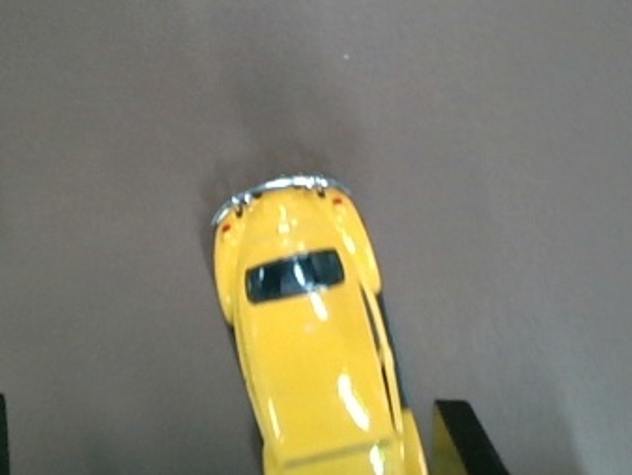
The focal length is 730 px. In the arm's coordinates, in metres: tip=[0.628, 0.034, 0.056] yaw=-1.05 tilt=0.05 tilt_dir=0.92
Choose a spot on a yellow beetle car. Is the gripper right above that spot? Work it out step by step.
Yellow beetle car: pixel (296, 266)
Spot straight below the gripper: (236, 358)
Error right in the image ≈ 0.016 m
Error up in the image ≈ 0.026 m
Image right, in the arm's axes = (cos(yaw), sin(yaw)) = (cos(-1.05), sin(-1.05)) = (0.498, -0.867)
Image up, in the arm's axes = (-sin(yaw), cos(yaw)) = (0.867, 0.498)
Move = error right × image right + error up × image up = 0.016 × (0.498, -0.867) + 0.026 × (0.867, 0.498) = (0.031, -0.001) m
Target = tip + move = (0.628, 0.034) + (0.031, -0.001) = (0.659, 0.033) m
Length of the move = √(0.031² + (-0.001)²) = 0.031 m
Lined up (within 0.02 m)? 0.031 ≥ 0.02, so no
